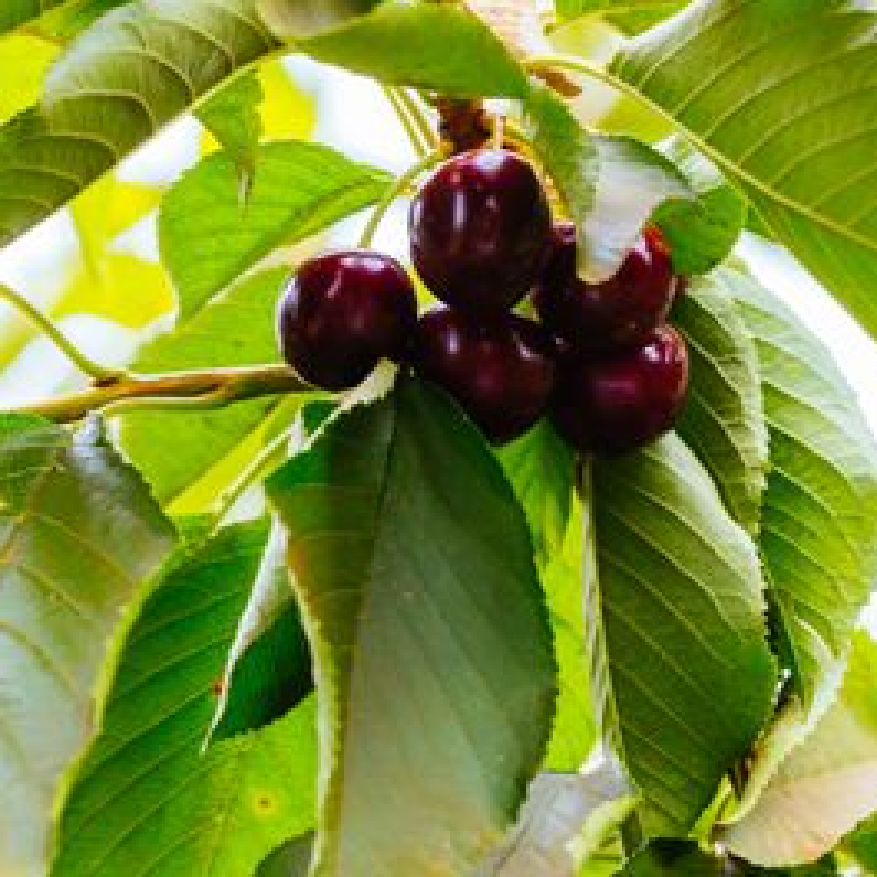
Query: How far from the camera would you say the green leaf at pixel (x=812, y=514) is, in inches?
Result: Roughly 20.9 in
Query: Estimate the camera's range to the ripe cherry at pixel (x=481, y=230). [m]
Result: Roughly 0.489 m
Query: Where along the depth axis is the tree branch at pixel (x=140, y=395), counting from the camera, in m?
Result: Roughly 0.539 m
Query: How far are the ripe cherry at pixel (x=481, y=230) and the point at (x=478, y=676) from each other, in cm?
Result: Roughly 6.6 cm
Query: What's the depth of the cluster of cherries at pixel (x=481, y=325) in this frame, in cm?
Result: Roughly 50.2 cm
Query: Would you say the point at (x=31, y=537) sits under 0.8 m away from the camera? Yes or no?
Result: Yes
